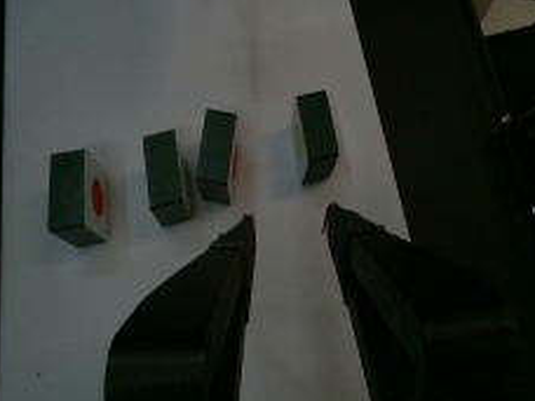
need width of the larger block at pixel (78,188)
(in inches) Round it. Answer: About 1 in, judging by the image.
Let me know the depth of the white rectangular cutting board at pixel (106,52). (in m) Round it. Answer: The white rectangular cutting board at pixel (106,52) sits about 0.25 m away.
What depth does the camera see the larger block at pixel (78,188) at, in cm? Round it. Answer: It's roughly 19 cm from the lens.
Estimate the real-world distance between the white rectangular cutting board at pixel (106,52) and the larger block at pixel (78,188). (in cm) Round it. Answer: It comes to 9 cm.
